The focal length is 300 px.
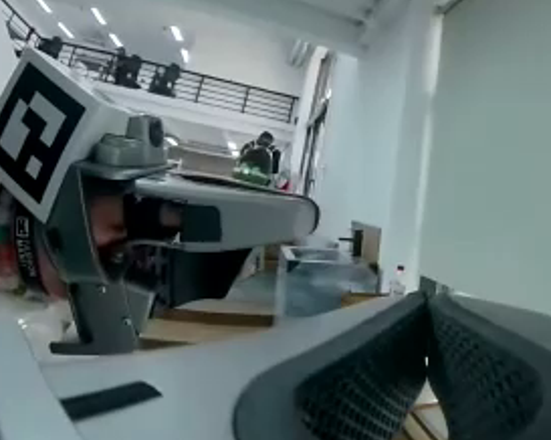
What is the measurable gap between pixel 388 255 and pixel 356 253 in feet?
0.873

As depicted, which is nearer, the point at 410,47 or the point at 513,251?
the point at 513,251

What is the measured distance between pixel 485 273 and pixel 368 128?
1750mm

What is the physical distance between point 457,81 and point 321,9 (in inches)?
85.72

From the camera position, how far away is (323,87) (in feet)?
15.667

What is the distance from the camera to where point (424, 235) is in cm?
195.0

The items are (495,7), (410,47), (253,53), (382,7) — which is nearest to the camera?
(495,7)

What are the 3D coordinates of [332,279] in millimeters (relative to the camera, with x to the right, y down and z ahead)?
(320, 361, 1901)

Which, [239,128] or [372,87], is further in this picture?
[239,128]

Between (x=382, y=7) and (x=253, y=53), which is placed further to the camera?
(x=253, y=53)

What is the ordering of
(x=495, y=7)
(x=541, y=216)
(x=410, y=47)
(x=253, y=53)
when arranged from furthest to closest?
(x=253, y=53) > (x=410, y=47) > (x=495, y=7) > (x=541, y=216)

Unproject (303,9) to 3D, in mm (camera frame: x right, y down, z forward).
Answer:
(135, -2341, 3078)

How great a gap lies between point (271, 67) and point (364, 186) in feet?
10.712

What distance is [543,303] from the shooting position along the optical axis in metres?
0.946

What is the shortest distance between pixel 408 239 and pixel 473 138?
851mm

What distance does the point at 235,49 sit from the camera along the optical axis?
480.2 cm

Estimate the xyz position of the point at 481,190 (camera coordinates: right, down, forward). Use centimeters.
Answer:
(106.2, -11.5, 138.5)

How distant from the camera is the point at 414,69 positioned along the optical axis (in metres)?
1.989

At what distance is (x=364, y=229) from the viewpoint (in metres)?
2.234

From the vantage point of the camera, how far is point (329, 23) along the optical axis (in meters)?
3.089

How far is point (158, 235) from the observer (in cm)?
17.8

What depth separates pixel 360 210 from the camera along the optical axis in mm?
2580

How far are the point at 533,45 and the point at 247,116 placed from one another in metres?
4.447
